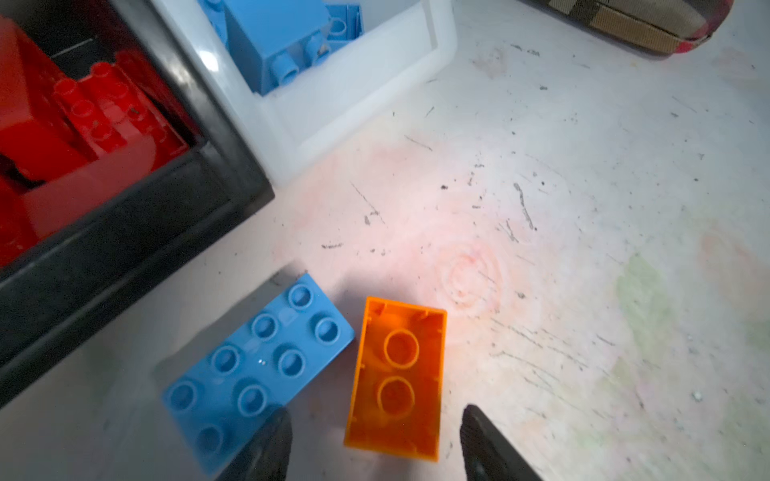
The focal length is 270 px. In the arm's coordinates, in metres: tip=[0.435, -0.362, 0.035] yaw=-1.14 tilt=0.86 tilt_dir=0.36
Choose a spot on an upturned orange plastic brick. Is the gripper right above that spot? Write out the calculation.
Upturned orange plastic brick: at (398, 374)
Where the gripper would land: (376, 410)
Gap right in the picture ≈ 0.008 m
Gap up in the picture ≈ 0.011 m
Picture right, in the arm's axes = (cos(yaw), sin(yaw)) = (cos(-1.14), sin(-1.14)) = (0.418, -0.909)
Picture up, in the arm's axes = (-sin(yaw), cos(yaw)) = (0.909, 0.418)
Move = gap right · picture right + gap up · picture up = 0.008 · (0.418, -0.909) + 0.011 · (0.909, 0.418) = (0.013, -0.003) m
Goal = tip + move = (0.435, -0.362) + (0.013, -0.003) = (0.448, -0.365) m
Distance to move = √(0.013² + (-0.003)²) = 0.013 m
Lined up (within 0.02 m)? 0.013 < 0.02, so yes
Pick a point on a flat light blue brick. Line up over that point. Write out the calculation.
Flat light blue brick: at (258, 370)
Where the gripper would land: (376, 410)
Gap right in the picture ≈ -0.042 m
Gap up in the picture ≈ 0.012 m
Picture right, in the arm's axes = (cos(yaw), sin(yaw)) = (cos(-1.14), sin(-1.14)) = (0.418, -0.909)
Picture up, in the arm's axes = (-sin(yaw), cos(yaw)) = (0.909, 0.418)
Move = gap right · picture right + gap up · picture up = -0.042 · (0.418, -0.909) + 0.012 · (0.909, 0.418) = (-0.007, 0.043) m
Goal = tip + move = (0.435, -0.362) + (-0.007, 0.043) = (0.428, -0.319) m
Distance to move = √((-0.007)² + 0.043²) = 0.044 m
Already lined up (within 0.02 m)? 0.044 ≥ 0.02, so no
